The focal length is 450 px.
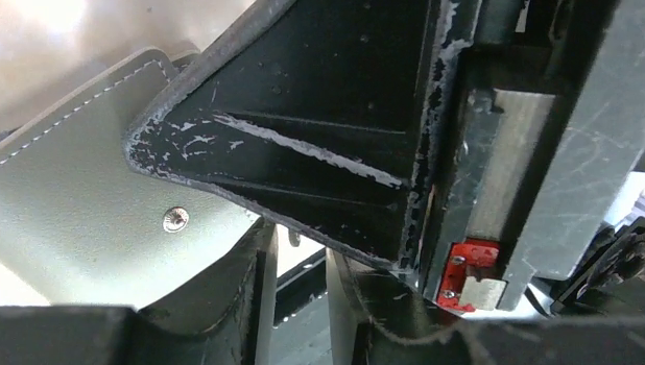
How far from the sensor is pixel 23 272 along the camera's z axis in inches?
4.87

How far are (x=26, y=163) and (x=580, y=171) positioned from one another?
11.4 cm

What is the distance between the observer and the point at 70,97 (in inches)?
4.10

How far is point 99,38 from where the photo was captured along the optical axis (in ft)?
0.382

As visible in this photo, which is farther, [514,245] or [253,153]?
[253,153]

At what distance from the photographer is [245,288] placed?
0.094 meters

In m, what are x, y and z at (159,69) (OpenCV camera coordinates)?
(-0.044, -0.030, 0.117)

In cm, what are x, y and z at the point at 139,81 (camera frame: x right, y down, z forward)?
(-4.8, -2.6, 11.4)

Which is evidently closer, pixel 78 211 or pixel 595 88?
pixel 595 88

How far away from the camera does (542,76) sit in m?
0.063

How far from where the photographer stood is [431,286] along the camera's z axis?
86 mm

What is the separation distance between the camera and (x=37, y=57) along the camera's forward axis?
0.361 feet

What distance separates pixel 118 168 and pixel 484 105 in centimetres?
9.8

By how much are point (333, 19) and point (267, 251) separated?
0.221 feet

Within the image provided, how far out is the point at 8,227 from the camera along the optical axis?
4.37 inches

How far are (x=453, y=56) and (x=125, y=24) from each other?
9.2 centimetres

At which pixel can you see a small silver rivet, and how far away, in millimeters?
(174, 220), 144 millimeters

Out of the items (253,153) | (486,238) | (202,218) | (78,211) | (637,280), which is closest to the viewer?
(486,238)
